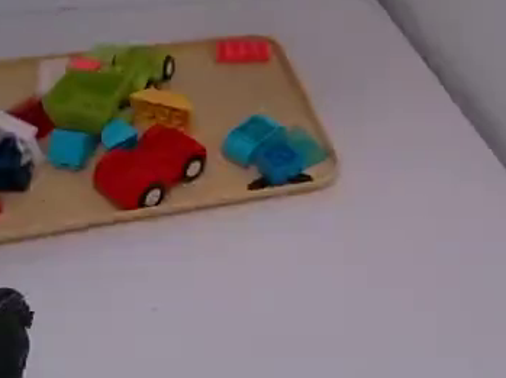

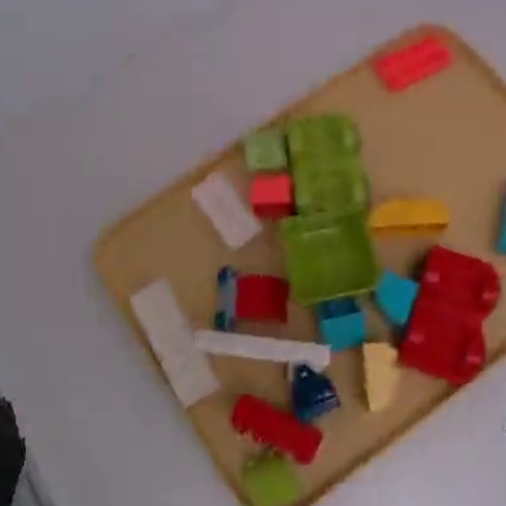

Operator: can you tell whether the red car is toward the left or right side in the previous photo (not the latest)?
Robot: left
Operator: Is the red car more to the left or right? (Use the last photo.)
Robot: right
